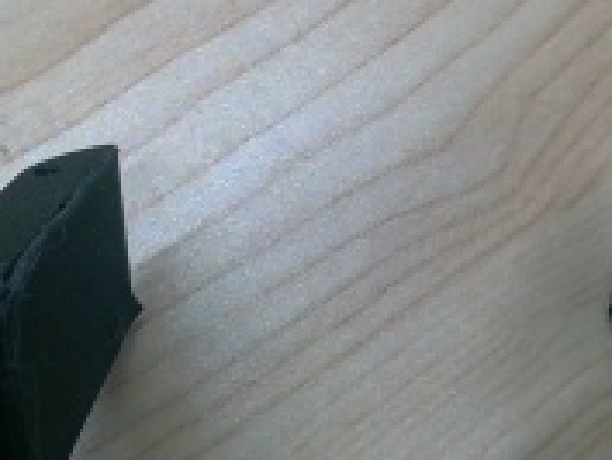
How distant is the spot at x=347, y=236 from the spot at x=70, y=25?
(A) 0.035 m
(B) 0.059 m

(B) 0.059 m

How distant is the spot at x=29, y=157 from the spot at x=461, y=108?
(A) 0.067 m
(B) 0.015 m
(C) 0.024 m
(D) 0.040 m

(A) 0.067 m

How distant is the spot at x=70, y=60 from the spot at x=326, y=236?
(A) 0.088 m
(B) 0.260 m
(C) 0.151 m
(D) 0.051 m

(D) 0.051 m

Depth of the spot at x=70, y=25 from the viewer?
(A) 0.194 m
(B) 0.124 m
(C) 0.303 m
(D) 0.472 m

(B) 0.124 m

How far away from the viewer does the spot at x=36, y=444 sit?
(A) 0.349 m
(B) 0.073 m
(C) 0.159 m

(B) 0.073 m

